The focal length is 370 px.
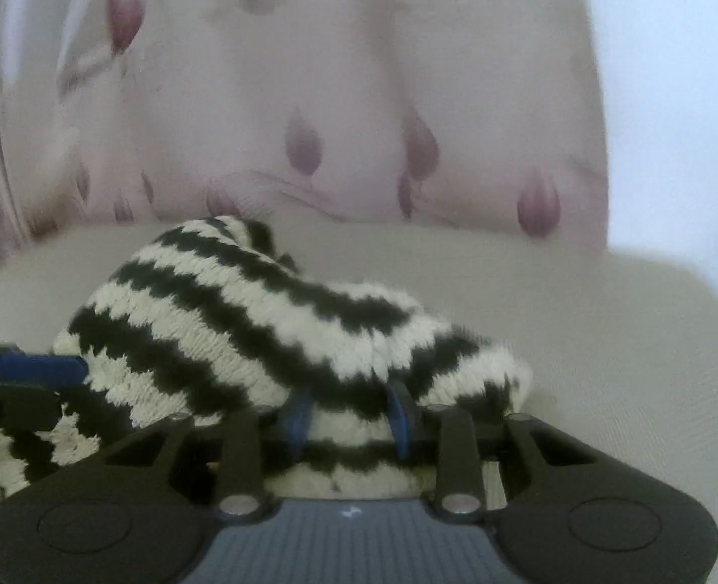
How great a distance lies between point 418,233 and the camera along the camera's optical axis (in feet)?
1.36

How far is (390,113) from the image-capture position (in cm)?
41.4

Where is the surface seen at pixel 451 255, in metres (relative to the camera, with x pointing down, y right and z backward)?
(-0.036, 0.090, -0.359)

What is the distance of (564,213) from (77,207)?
0.90 meters

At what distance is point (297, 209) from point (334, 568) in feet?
1.64

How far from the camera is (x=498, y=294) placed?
28.4 centimetres

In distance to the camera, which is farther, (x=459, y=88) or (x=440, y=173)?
(x=440, y=173)

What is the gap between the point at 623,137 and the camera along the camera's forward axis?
0.34m

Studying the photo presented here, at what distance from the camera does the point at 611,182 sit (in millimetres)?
364

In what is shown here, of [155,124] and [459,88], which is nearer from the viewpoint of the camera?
[459,88]

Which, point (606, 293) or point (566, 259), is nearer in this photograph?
point (606, 293)

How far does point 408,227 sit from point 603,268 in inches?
8.89

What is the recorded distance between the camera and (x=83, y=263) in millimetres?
414

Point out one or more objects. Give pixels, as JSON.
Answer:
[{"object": "striped knit", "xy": [234, 316]}]

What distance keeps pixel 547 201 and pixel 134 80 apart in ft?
1.93

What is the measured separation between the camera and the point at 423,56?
0.34 m

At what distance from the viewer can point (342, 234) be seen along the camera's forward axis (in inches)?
16.93

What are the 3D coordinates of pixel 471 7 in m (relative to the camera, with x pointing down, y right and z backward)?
(-0.302, 0.122, -0.303)
